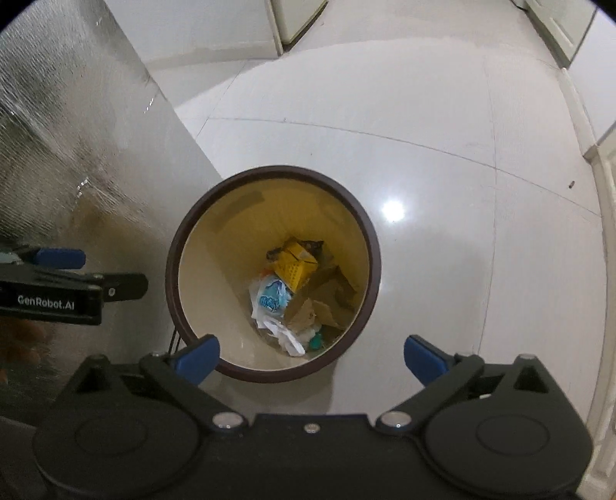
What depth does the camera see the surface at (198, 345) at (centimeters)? ~10.7 cm
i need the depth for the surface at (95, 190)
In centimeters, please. ~26.1 cm
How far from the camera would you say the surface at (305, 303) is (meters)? ~0.436 m
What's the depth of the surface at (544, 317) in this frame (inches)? ~18.9 in
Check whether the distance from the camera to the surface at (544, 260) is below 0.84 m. yep
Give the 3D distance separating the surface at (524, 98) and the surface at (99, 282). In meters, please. ~1.128 m
